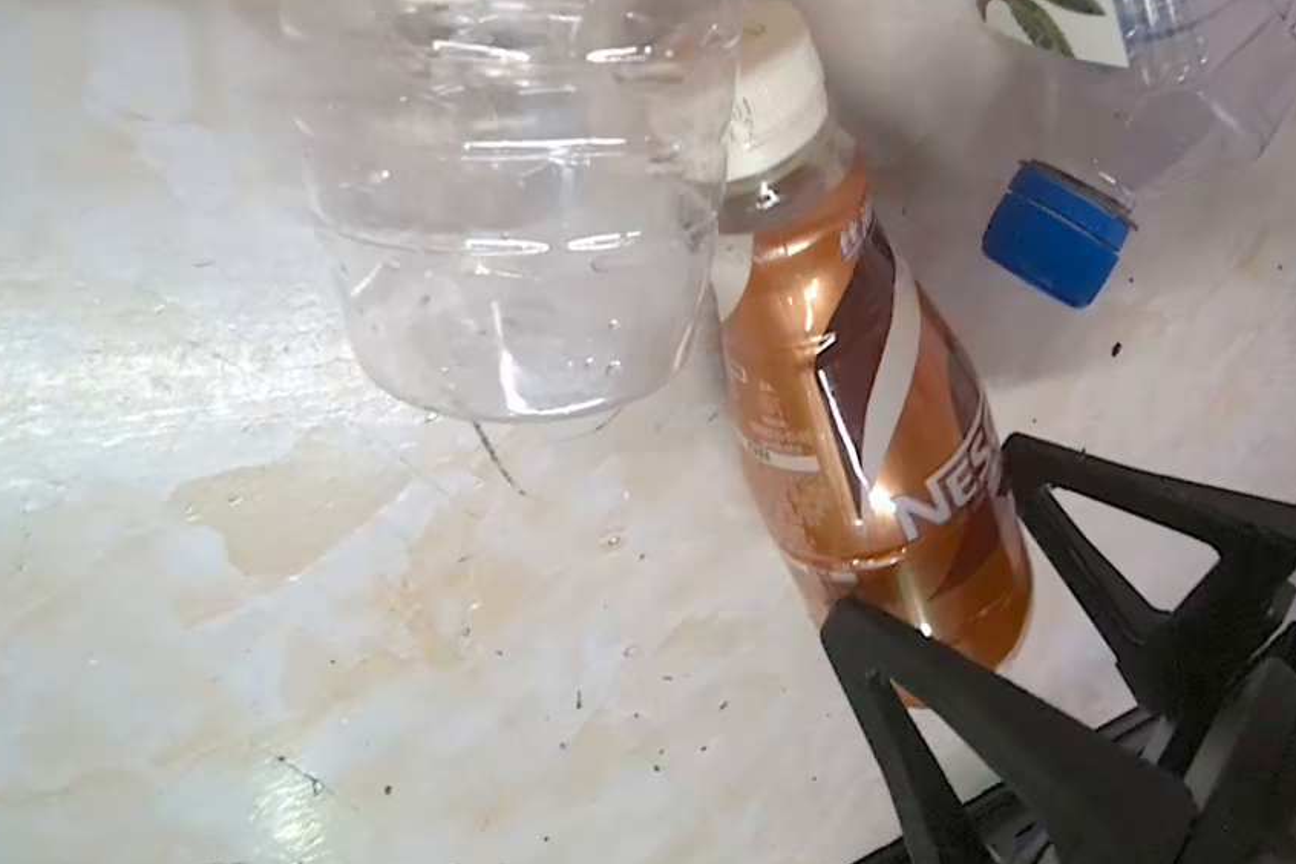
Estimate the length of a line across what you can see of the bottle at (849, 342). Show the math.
Actual size ~ 4.6 cm
Edge pixels: (727, 396), (933, 306)
Size in the image = sqrt((933 - 727)**2 + (396 - 306)**2) = 225 px
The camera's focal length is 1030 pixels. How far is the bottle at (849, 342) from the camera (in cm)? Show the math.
Distance = focal length * actual size / size in the image = 1030 * 4.6 / 225 = 21.1 cm
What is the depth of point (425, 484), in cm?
20.7
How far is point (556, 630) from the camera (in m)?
0.252
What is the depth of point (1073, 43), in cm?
18.5
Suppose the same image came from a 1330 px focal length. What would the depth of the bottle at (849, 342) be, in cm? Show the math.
Distance = focal length * actual size / size in the image = 1330 * 4.6 / 225 = 27.2 cm
